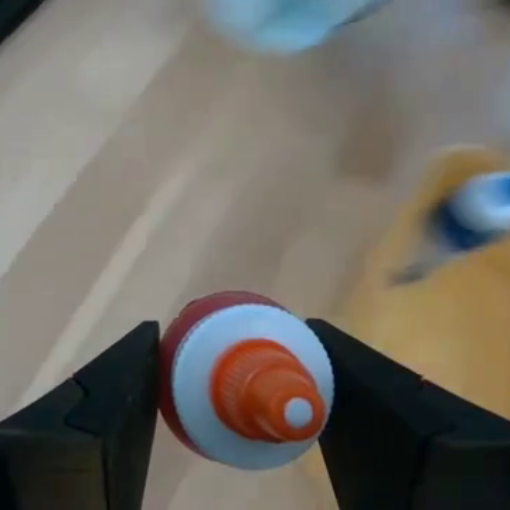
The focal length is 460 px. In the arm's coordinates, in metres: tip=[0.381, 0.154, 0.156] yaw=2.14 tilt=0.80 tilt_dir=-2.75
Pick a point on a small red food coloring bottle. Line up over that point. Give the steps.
Small red food coloring bottle: at (247, 381)
Spot straight below the gripper: (236, 339)
Error right in the picture ≈ -0.008 m, after correcting for the viewing angle (in raw pixels, the point is right of the landing spot)
Error up in the picture ≈ -0.016 m
Picture right, in the arm's axes = (cos(yaw), sin(yaw)) = (cos(2.14), sin(2.14)) = (-0.539, 0.842)
Picture up, in the arm's axes = (-sin(yaw), cos(yaw)) = (-0.842, -0.539)
Move = error right * picture right + error up * picture up = -0.008 * (-0.539, 0.842) + (-0.016) * (-0.842, -0.539) = (0.018, 0.002) m
Goal = tip + move = (0.381, 0.154) + (0.018, 0.002) = (0.399, 0.156) m
Distance to move = sqrt(0.018^2 + 0.002^2) = 0.018 m
Lined up to begin with (within 0.02 m)? 0.018 < 0.02, so yes
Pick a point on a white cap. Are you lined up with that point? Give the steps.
White cap: at (193, 404)
Spot straight below the gripper: (236, 339)
Error right in the picture ≈ -0.015 m
Error up in the picture ≈ -0.019 m
Picture right, in the arm's axes = (cos(yaw), sin(yaw)) = (cos(2.14), sin(2.14)) = (-0.539, 0.842)
Picture up, in the arm's axes = (-sin(yaw), cos(yaw)) = (-0.842, -0.539)
Move = error right * picture right + error up * picture up = -0.015 * (-0.539, 0.842) + (-0.019) * (-0.842, -0.539) = (0.024, -0.002) m
Goal = tip + move = (0.381, 0.154) + (0.024, -0.002) = (0.405, 0.152) m
Distance to move = sqrt(0.024^2 + (-0.002)^2) = 0.024 m
Lined up (within 0.02 m)? 0.024 >= 0.02, so no
